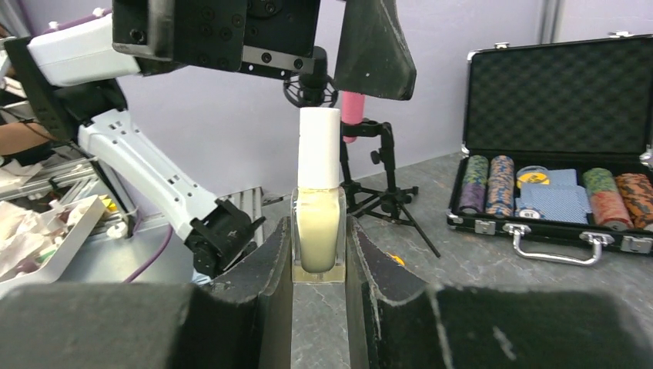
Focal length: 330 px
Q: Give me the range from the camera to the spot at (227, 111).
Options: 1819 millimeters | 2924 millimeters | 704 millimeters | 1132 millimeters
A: 704 millimeters
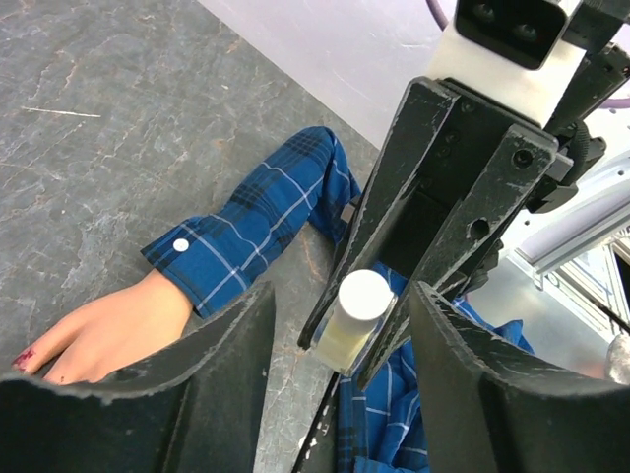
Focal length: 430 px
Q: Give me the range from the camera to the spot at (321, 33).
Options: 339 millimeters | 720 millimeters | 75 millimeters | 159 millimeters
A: 720 millimeters
